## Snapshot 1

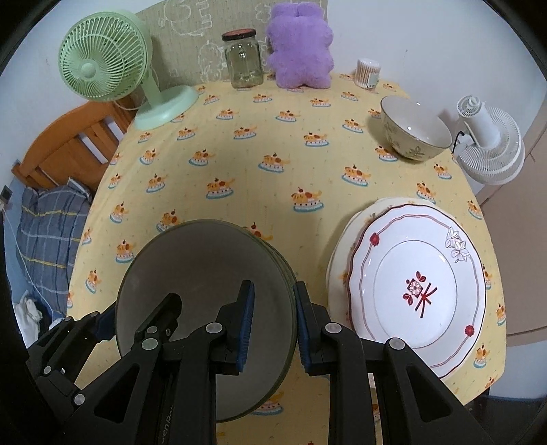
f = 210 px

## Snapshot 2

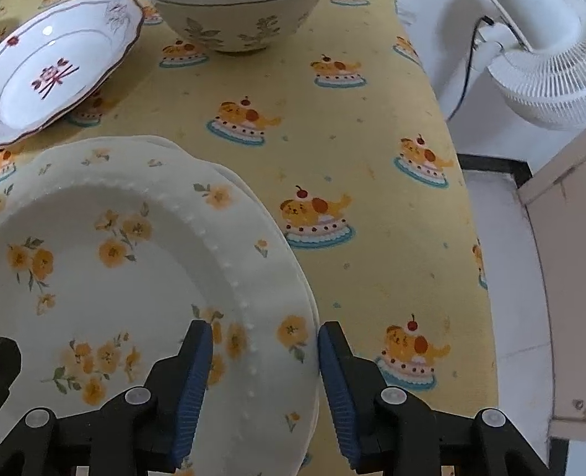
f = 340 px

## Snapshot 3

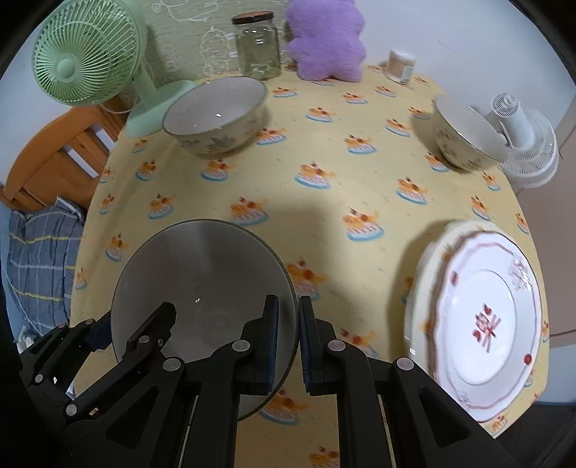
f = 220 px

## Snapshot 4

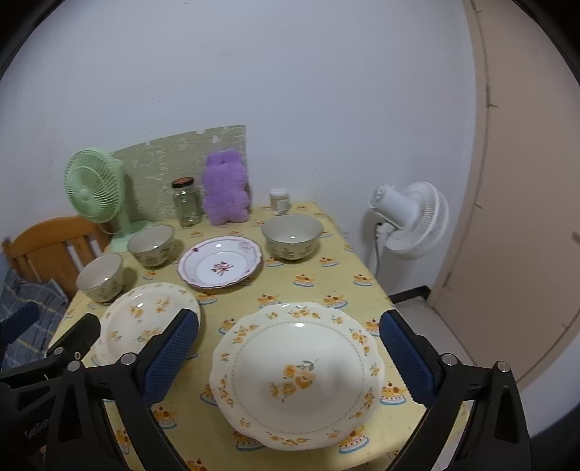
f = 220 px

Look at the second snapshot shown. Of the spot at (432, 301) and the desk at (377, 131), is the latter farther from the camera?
Yes
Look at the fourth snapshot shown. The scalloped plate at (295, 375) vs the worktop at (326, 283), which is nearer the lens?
The nearer one is the scalloped plate.
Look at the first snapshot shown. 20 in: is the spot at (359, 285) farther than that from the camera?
No
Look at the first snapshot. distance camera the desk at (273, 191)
Approximately 10.2 in.
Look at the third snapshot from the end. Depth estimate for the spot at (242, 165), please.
The spot at (242, 165) sits about 7.3 in away.
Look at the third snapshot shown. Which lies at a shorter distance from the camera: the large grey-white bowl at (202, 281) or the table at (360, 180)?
Pretty sure it's the large grey-white bowl.
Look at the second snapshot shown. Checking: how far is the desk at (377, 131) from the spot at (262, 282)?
Approximately 5.3 in.
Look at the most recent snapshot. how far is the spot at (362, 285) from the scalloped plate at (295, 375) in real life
About 8.5 in apart.
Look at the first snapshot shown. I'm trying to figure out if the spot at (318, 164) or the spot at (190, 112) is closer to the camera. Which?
The spot at (318, 164), it seems.
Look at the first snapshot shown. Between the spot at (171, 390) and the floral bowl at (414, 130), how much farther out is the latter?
Something like 7.8 in.
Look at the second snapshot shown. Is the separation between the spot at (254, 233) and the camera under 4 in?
No
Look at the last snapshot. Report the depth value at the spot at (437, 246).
It's about 40.6 in away.
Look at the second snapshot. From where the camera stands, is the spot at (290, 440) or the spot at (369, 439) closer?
It looks like the spot at (369, 439) is nearer.
